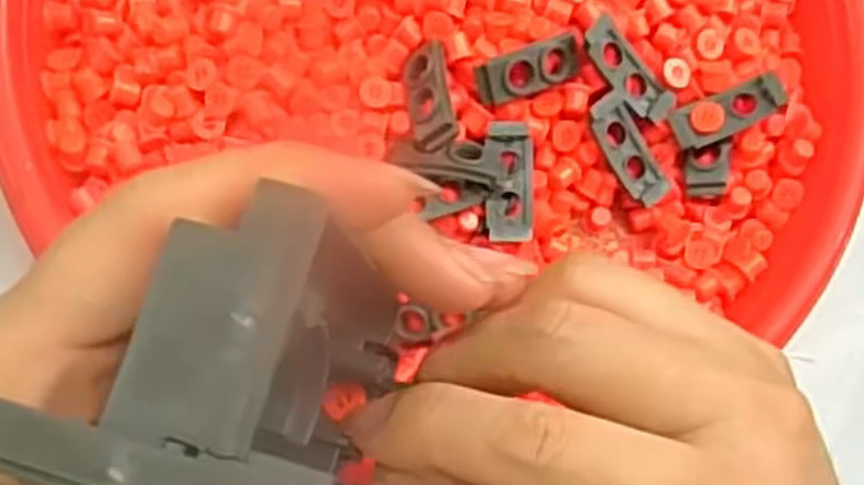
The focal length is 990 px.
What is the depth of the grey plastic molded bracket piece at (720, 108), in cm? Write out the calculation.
Edges: (673, 136), (785, 89)
Physical span ~ 3.6 cm
Apparent span = sqrt((785 - 673)**2 + (136 - 89)**2) = 121 px
Depth = focal length * physical span / apparent span = 990 * 3.6 / 121 = 29.5 cm
